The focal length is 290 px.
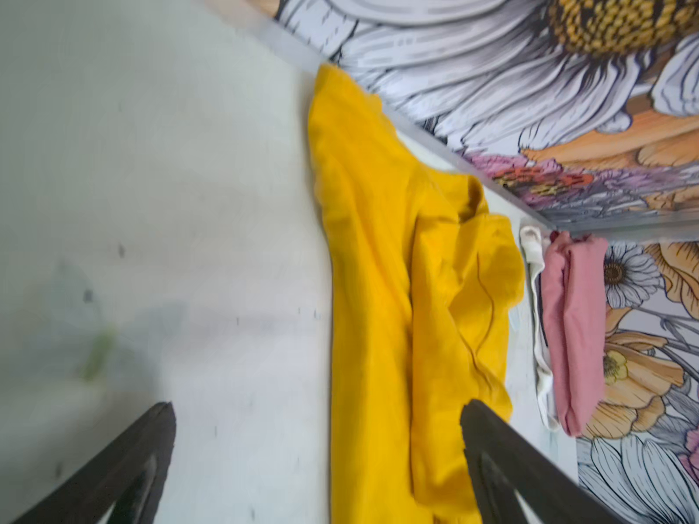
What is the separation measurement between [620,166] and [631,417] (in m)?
0.471

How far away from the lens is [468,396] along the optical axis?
0.624 ft

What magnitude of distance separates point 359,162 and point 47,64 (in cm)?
12.8

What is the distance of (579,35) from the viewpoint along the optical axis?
0.189 m

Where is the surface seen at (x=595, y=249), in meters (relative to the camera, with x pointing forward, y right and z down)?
(0.477, 0.361, -0.019)

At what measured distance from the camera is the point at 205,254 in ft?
0.365

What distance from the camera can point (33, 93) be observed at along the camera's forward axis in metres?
0.076

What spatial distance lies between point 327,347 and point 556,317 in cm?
38.0

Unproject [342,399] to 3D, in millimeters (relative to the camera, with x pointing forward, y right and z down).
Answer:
(153, -5, 65)

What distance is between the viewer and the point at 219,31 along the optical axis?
0.120m

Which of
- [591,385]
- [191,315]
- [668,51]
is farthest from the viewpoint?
[591,385]

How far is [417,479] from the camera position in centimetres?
17.5

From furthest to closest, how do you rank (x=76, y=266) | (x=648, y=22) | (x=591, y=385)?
(x=591, y=385) > (x=648, y=22) > (x=76, y=266)

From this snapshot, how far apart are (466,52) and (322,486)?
253 millimetres

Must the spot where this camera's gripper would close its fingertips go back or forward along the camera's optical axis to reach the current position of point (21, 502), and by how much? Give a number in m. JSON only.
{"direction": "back", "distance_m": 0.022}

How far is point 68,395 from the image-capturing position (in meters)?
0.080

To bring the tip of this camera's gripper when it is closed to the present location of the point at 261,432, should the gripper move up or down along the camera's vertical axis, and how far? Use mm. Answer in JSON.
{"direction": "down", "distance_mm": 21}

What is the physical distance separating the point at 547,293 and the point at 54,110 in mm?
483

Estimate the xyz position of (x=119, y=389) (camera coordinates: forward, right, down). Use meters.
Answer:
(0.089, -0.075, 0.039)

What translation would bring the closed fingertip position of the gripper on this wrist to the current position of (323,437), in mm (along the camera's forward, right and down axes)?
(56, -3, 35)

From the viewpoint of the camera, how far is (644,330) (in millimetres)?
597

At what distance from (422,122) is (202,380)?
26.3 centimetres

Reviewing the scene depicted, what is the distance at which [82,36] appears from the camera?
0.085 metres

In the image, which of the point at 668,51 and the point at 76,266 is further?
the point at 668,51

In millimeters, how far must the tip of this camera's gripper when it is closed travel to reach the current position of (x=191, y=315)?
58

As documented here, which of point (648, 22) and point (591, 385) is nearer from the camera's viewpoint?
point (648, 22)

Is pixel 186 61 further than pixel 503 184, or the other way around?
pixel 503 184
